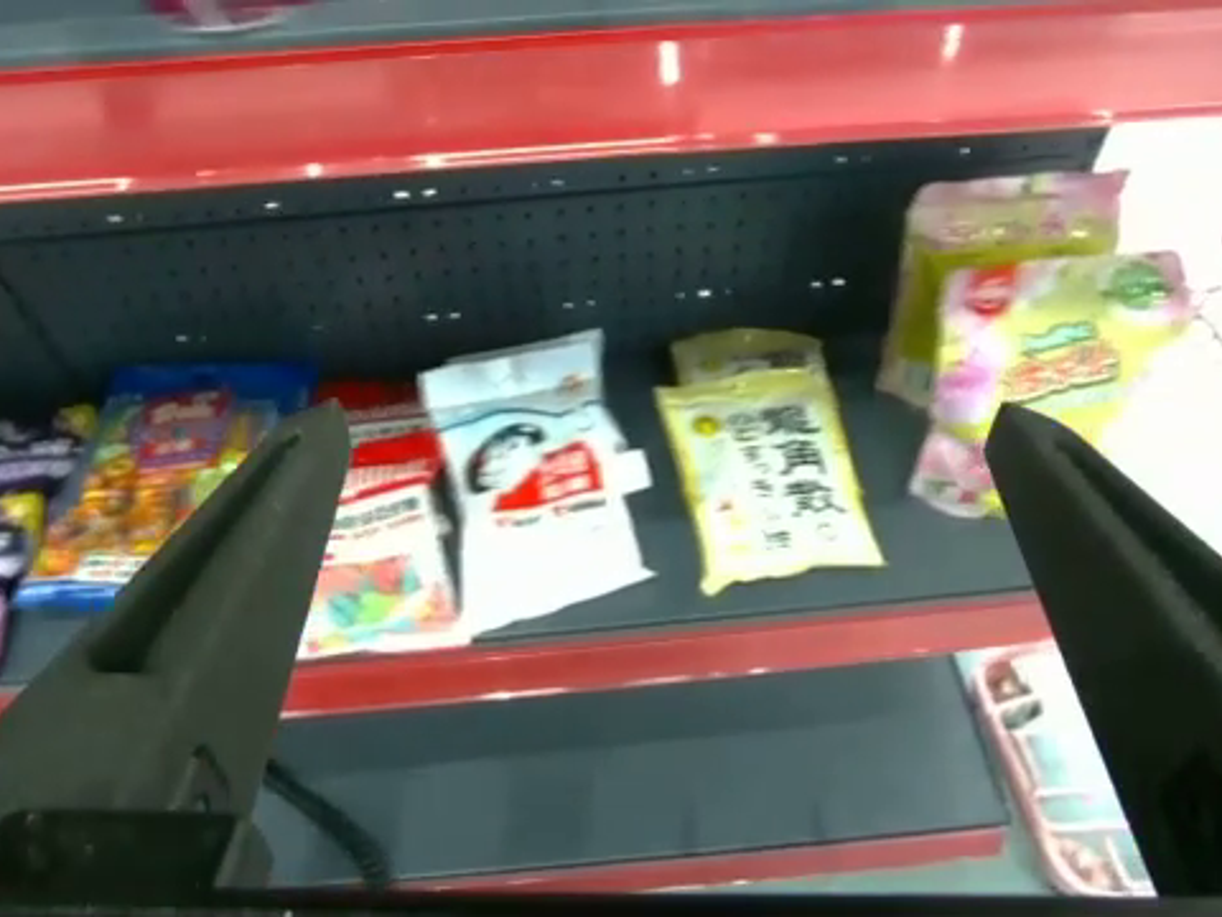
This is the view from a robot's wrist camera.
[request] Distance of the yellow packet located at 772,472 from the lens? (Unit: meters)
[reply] 0.651 meters
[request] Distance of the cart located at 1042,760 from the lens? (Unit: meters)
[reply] 0.958 meters
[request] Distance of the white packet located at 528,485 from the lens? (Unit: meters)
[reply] 0.629 meters
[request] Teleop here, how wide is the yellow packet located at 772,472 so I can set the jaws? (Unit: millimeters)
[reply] 134 millimeters
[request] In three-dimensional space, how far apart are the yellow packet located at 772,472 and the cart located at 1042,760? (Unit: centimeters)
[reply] 58.2 centimeters
